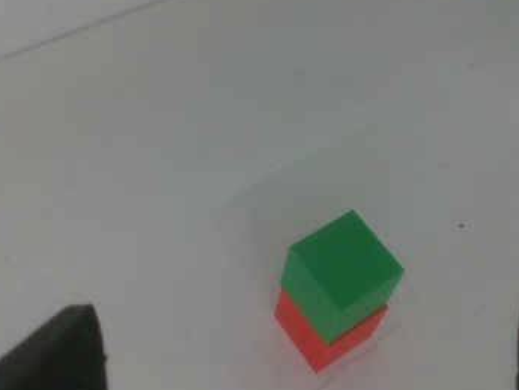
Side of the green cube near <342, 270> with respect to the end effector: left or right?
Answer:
Right.
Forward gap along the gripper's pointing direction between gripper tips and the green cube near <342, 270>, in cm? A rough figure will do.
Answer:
25 cm.
